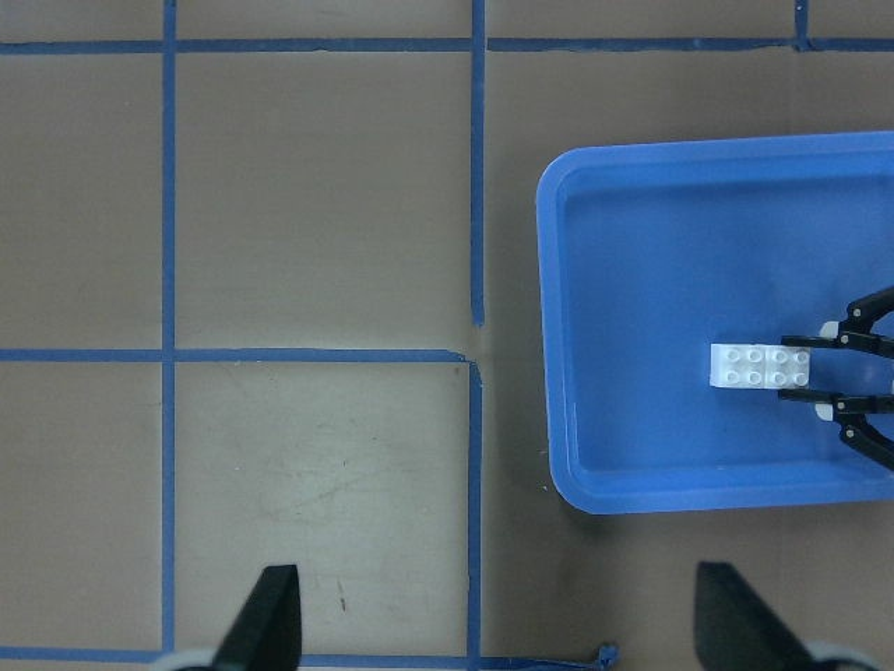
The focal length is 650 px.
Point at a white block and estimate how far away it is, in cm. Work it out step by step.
Position in the image: (741, 366)
Edges: (711, 366), (809, 366)
Size in the image = 809 - 711 = 98 px
Physical size ≈ 7.0 cm
Distance = focal length · physical size / size in the image = 650 · 7.0 / 98 = 46.4 cm
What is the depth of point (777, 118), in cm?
49.6
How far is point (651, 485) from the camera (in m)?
0.483
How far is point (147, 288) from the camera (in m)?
0.509
